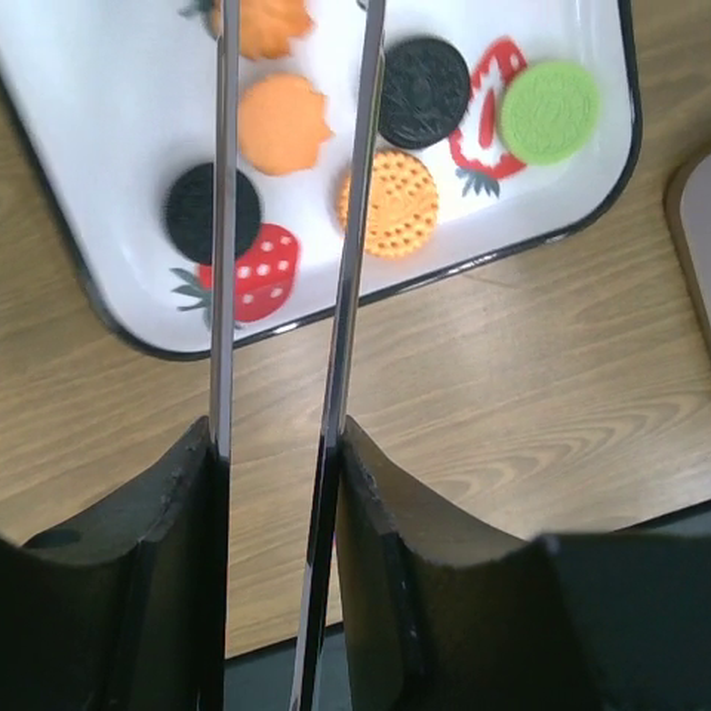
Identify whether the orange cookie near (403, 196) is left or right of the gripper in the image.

right

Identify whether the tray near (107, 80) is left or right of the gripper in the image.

left

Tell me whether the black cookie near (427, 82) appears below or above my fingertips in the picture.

above

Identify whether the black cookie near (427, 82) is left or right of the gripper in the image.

right

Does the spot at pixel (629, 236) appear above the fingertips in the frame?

yes

